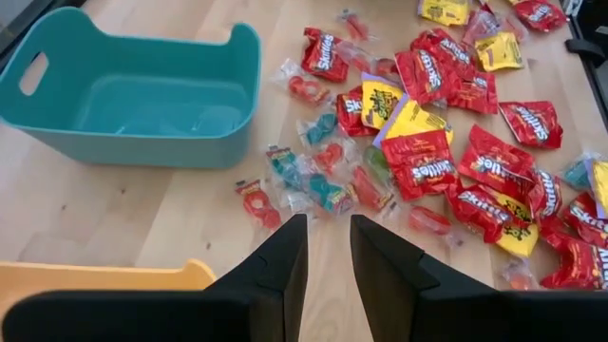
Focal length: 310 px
Q: If a push sent the candy seen at [416, 152] sliding away from the red packet seen at [530, 117], which direction would it head from the camera's viewpoint, left or right?
A: left
Q: If a sheet slid horizontally across the camera's lens and covered the red packet seen at [530, 117] before the candy seen at [416, 152], which side did it come in from, left or right?
A: right
